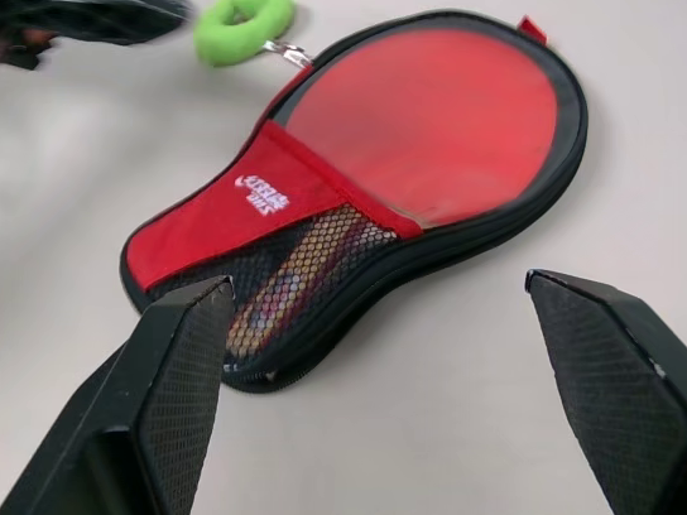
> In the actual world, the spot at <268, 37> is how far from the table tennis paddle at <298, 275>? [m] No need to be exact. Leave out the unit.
0.19
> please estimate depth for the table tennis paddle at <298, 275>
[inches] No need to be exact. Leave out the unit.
9
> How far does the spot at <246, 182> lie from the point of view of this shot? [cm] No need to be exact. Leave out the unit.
25
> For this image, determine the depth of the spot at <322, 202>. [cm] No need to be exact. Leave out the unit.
24
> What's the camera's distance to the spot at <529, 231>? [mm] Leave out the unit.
234
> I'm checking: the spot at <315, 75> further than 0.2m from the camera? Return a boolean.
true
